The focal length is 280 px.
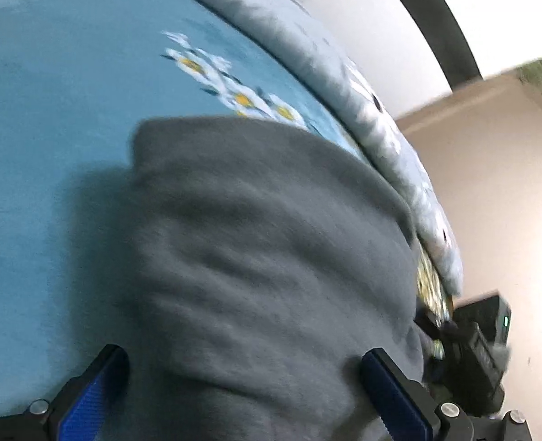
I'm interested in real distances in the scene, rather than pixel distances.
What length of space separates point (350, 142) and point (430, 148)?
292.5 centimetres

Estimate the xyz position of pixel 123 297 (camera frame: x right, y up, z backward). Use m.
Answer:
(-0.064, -0.032, -0.107)

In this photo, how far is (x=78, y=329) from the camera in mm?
85

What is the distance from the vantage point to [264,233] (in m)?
0.095

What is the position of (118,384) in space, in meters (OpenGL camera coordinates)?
(-0.057, -0.060, -0.082)

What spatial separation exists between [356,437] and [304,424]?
0.100 ft

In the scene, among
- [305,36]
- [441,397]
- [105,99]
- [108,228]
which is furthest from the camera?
[305,36]

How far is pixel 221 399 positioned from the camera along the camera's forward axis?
68 mm

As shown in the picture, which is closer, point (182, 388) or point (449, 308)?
point (182, 388)

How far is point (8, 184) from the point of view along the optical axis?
3.23 inches

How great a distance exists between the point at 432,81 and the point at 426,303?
1.650m

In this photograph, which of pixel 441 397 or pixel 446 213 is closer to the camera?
pixel 441 397

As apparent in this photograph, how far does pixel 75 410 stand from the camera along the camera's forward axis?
52 millimetres

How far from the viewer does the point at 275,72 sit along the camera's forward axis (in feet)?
1.265

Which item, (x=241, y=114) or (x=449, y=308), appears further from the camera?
(x=449, y=308)

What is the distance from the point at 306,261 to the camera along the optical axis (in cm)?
10.1

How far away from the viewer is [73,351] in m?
0.079

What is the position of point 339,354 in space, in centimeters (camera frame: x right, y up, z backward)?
(2.6, -4.8, -9.4)

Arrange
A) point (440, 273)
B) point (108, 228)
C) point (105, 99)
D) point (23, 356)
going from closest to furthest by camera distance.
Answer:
point (23, 356) < point (108, 228) < point (105, 99) < point (440, 273)

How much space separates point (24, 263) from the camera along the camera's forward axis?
0.256 feet

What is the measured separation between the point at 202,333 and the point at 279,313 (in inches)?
1.01

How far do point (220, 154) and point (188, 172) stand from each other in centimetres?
1.4
